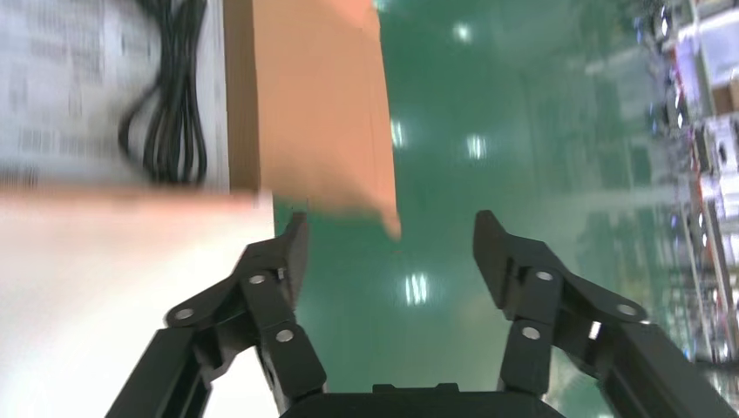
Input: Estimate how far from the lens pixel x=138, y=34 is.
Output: 27.9cm
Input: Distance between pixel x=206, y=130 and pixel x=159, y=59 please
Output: 6.0cm
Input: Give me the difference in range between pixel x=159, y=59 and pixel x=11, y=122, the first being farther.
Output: 5.9cm
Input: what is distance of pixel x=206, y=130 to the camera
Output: 30.0cm
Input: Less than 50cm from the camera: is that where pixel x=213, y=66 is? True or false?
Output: true
